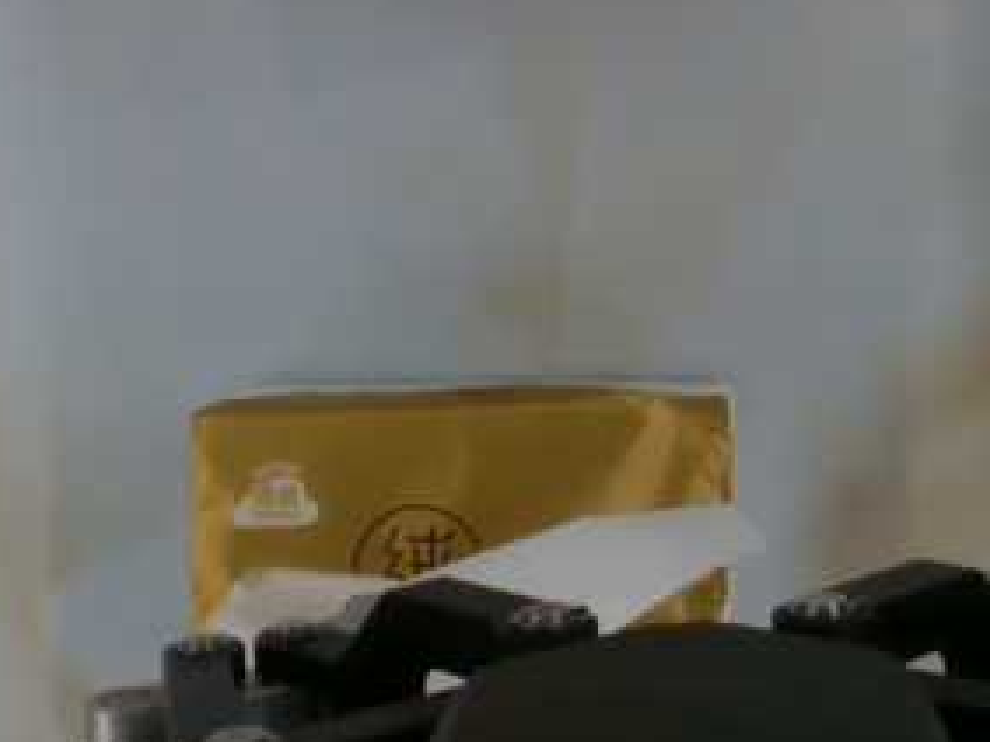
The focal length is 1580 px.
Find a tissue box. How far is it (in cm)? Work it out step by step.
Pixel: (351, 481)
Edges: (194, 520), (721, 392)
Span in pixels = sqrt((721 - 194)**2 + (520 - 392)**2) = 542 px
Actual span ~ 13.7 cm
Depth = focal length * actual span / span in pixels = 1580 * 13.7 / 542 = 39.9 cm
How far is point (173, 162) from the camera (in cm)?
44.6
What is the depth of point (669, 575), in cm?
35.2
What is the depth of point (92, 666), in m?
0.45
